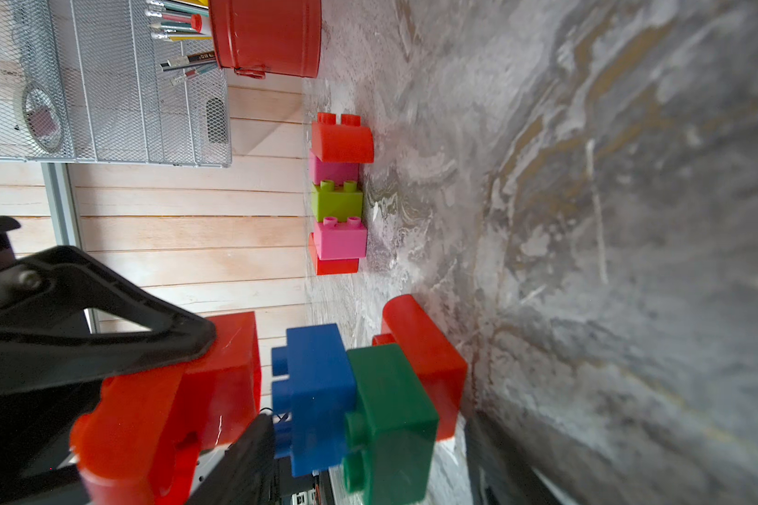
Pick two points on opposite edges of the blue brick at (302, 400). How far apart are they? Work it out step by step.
Real span ~ 2.3 cm
Endpoints: (273, 404), (356, 395)
Apparent span = sqrt((356 - 273)**2 + (404 - 395)**2) = 83 px
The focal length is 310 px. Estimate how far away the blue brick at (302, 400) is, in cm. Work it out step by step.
Distance from the camera = focal length * real span / apparent span = 310 * 2.3 / 83 = 8.6 cm
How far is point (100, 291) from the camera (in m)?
0.119
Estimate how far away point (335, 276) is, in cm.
33.3
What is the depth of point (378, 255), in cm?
19.1
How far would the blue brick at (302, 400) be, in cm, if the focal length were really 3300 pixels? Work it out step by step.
Distance from the camera = focal length * real span / apparent span = 3300 * 2.3 / 83 = 91.4 cm
